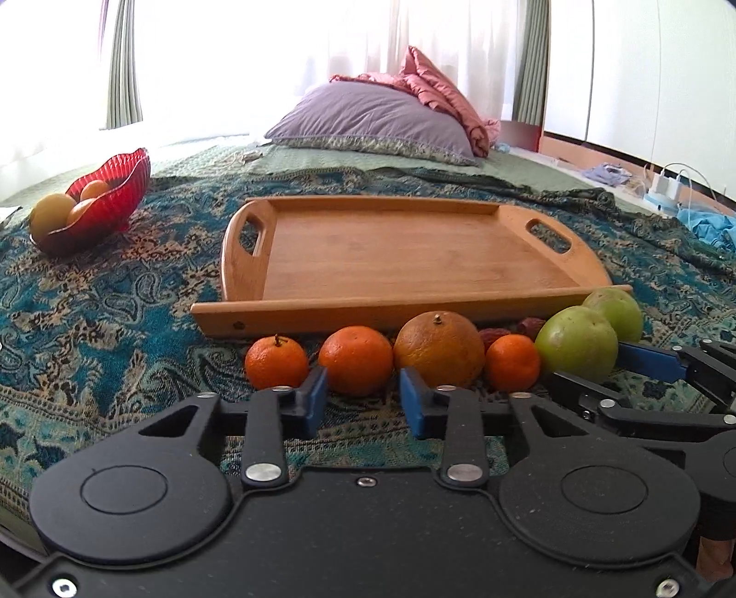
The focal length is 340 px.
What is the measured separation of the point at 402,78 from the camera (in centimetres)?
115.2

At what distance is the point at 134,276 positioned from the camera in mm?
281

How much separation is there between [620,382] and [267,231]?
1.129 feet

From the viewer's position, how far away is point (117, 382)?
0.546 ft

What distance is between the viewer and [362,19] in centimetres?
131.4

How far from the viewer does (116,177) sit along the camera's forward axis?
1.423 ft

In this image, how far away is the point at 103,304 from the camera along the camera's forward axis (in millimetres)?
240

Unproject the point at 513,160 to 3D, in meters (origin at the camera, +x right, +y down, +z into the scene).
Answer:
(0.558, -0.493, 1.155)

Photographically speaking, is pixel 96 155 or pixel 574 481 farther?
pixel 96 155

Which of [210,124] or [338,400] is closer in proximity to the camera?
[338,400]

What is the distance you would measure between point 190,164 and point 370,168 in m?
0.50

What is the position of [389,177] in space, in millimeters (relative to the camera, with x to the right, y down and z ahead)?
(47, -225, 664)

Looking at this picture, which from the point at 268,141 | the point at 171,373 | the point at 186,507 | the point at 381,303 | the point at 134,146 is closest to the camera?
the point at 186,507

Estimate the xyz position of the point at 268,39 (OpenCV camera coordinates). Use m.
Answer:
(-0.477, -1.227, 1.301)

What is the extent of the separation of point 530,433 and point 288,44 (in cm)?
182.2

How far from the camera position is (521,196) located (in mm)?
603

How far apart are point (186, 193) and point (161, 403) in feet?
1.63

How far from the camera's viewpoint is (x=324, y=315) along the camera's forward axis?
8.44 inches

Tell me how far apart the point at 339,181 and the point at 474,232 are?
293mm

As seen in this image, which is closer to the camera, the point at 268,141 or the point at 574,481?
the point at 574,481

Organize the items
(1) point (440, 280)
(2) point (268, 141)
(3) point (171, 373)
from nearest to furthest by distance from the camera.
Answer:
(3) point (171, 373) < (1) point (440, 280) < (2) point (268, 141)

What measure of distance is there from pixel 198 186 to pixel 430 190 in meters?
0.43

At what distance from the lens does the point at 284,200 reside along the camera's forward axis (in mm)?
414
